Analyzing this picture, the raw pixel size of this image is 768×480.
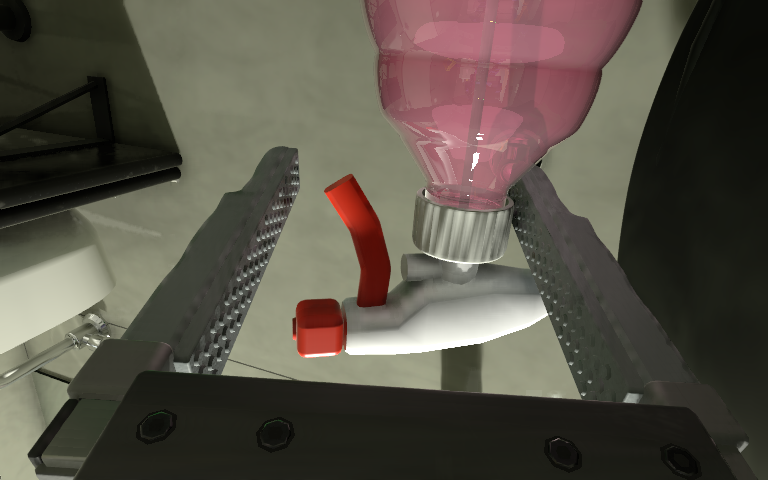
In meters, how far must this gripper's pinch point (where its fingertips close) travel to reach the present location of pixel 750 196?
0.217

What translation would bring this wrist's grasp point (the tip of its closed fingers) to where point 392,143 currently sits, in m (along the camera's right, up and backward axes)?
(0.002, 0.088, -0.344)

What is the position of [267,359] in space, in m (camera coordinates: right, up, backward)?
(-0.183, -0.188, -0.692)

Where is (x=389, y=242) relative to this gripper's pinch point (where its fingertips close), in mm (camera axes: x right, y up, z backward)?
(-1, -27, -388)

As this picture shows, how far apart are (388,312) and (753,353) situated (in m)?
0.224

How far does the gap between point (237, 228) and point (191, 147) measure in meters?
0.556

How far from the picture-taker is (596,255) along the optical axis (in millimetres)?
113

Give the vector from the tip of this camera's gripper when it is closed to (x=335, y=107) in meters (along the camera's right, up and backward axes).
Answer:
(-0.065, 0.132, -0.352)

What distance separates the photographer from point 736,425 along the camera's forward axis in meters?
0.072

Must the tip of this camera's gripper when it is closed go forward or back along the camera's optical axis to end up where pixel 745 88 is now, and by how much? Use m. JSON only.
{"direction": "forward", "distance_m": 0.094}

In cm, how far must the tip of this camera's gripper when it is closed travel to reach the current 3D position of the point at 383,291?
4.5

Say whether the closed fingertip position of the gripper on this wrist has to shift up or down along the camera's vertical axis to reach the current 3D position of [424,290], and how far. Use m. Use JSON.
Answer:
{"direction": "down", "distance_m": 0.042}

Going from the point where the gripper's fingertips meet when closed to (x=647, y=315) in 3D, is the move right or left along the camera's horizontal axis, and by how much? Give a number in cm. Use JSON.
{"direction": "right", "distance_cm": 4.9}

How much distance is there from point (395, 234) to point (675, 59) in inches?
12.83

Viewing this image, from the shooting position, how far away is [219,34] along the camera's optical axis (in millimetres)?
536

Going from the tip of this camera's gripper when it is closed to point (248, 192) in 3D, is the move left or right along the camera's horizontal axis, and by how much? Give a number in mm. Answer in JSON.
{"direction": "left", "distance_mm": 47}

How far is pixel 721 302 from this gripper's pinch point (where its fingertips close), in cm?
23.8

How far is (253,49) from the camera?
1.732ft

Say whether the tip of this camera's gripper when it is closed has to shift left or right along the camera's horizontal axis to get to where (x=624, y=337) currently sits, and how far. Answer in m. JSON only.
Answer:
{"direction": "right", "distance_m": 0.041}

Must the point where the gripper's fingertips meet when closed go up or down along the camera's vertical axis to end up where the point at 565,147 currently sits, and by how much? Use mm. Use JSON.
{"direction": "up", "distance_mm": 71}
